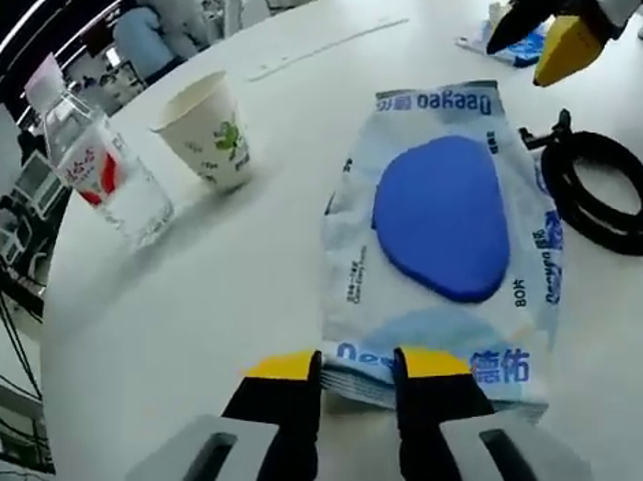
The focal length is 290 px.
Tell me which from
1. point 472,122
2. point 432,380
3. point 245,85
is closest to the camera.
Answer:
point 432,380

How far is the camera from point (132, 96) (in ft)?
7.984

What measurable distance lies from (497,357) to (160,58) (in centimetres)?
267.9

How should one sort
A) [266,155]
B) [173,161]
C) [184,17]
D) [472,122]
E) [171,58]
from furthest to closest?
[171,58] > [184,17] > [173,161] > [266,155] > [472,122]

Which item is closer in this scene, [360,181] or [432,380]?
[432,380]

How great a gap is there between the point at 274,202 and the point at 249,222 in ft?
0.073

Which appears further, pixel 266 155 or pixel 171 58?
pixel 171 58

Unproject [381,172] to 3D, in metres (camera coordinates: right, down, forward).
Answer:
(0.037, -0.043, 0.176)

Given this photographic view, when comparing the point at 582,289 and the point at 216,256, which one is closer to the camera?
the point at 582,289

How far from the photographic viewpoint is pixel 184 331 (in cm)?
16.9

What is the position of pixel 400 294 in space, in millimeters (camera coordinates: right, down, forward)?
(38, 26, 134)

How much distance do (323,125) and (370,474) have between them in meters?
0.254

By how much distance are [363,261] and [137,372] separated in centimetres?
17.8

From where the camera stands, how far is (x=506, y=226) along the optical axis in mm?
131

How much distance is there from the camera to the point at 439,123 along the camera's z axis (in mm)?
180

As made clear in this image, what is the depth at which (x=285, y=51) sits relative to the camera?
1.368 feet

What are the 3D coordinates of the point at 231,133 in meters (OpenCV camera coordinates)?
(-0.067, -0.077, 0.195)

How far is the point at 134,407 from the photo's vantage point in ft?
0.482

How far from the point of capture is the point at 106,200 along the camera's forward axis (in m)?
0.177

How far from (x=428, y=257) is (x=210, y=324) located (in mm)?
133

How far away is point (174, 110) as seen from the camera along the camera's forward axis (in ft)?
0.660

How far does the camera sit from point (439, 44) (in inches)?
11.31

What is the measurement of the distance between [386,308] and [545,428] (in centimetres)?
10.0
